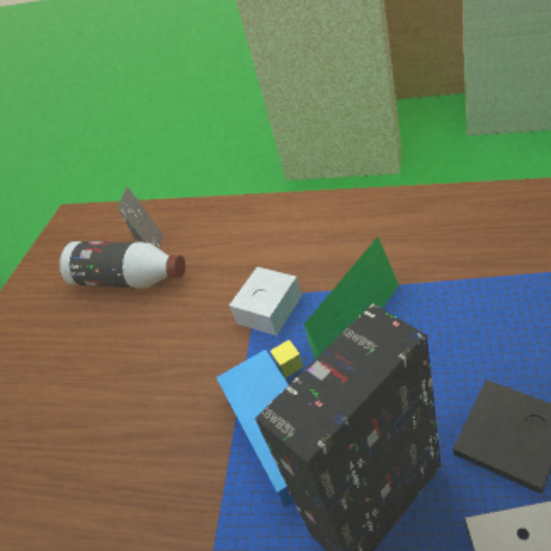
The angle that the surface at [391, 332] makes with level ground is 0°.
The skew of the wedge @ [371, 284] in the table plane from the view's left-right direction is 51°.
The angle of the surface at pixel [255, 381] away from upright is 90°.
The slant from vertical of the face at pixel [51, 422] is 90°.
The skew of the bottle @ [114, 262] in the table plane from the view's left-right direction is 16°.
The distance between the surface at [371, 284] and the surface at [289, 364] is 5.2 inches.
